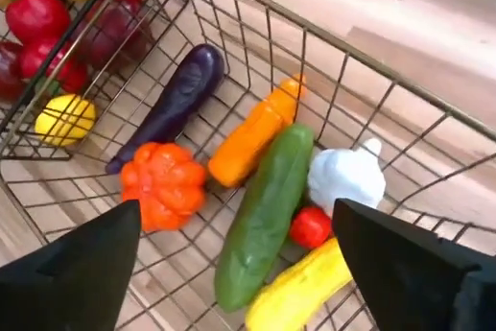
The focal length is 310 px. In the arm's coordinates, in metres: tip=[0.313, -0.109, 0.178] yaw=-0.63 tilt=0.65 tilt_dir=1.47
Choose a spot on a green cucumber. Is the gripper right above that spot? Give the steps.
Green cucumber: at (265, 216)
Going straight down, the gripper lands at: (294, 217)
Error right in the image ≈ -0.023 m
Error up in the image ≈ 0.001 m
Image right, in the arm's axes = (cos(yaw), sin(yaw)) = (cos(-0.63), sin(-0.63)) = (0.808, -0.589)
Image up, in the arm's axes = (-sin(yaw), cos(yaw)) = (0.589, 0.808)
Move = error right × image right + error up × image up = -0.023 × (0.808, -0.589) + 0.001 × (0.589, 0.808) = (-0.018, 0.014) m
Goal = tip + move = (0.313, -0.109) + (-0.018, 0.014) = (0.295, -0.095) m
Distance to move = √((-0.018)² + 0.014²) = 0.023 m
Lined up (within 0.02 m)? 0.023 ≥ 0.02, so no
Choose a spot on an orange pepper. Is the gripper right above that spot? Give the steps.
Orange pepper: at (161, 185)
Going straight down, the gripper lands at: (294, 217)
Error right in the image ≈ -0.105 m
Error up in the image ≈ 0.026 m
Image right, in the arm's axes = (cos(yaw), sin(yaw)) = (cos(-0.63), sin(-0.63)) = (0.808, -0.589)
Image up, in the arm's axes = (-sin(yaw), cos(yaw)) = (0.589, 0.808)
Move = error right × image right + error up × image up = -0.105 × (0.808, -0.589) + 0.026 × (0.589, 0.808) = (-0.070, 0.083) m
Goal = tip + move = (0.313, -0.109) + (-0.070, 0.083) = (0.243, -0.026) m
Distance to move = √((-0.070)² + 0.083²) = 0.109 m
Lined up (within 0.02 m)? 0.109 ≥ 0.02, so no
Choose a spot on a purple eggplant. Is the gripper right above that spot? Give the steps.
Purple eggplant: at (178, 100)
Going straight down, the gripper lands at: (294, 217)
Error right in the image ≈ -0.102 m
Error up in the image ≈ 0.111 m
Image right, in the arm's axes = (cos(yaw), sin(yaw)) = (cos(-0.63), sin(-0.63)) = (0.808, -0.589)
Image up, in the arm's axes = (-sin(yaw), cos(yaw)) = (0.589, 0.808)
Move = error right × image right + error up × image up = -0.102 × (0.808, -0.589) + 0.111 × (0.589, 0.808) = (-0.017, 0.150) m
Goal = tip + move = (0.313, -0.109) + (-0.017, 0.150) = (0.296, 0.041) m
Distance to move = √((-0.017)² + 0.150²) = 0.151 m
Lined up (within 0.02 m)? 0.151 ≥ 0.02, so no
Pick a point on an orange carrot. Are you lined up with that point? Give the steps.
Orange carrot: at (260, 130)
Going straight down, the gripper lands at: (294, 217)
Error right in the image ≈ -0.025 m
Error up in the image ≈ 0.076 m
Image right, in the arm's axes = (cos(yaw), sin(yaw)) = (cos(-0.63), sin(-0.63)) = (0.808, -0.589)
Image up, in the arm's axes = (-sin(yaw), cos(yaw)) = (0.589, 0.808)
Move = error right × image right + error up × image up = -0.025 × (0.808, -0.589) + 0.076 × (0.589, 0.808) = (0.025, 0.076) m
Goal = tip + move = (0.313, -0.109) + (0.025, 0.076) = (0.338, -0.033) m
Distance to move = √(0.025² + 0.076²) = 0.080 m
Lined up (within 0.02 m)? 0.080 ≥ 0.02, so no
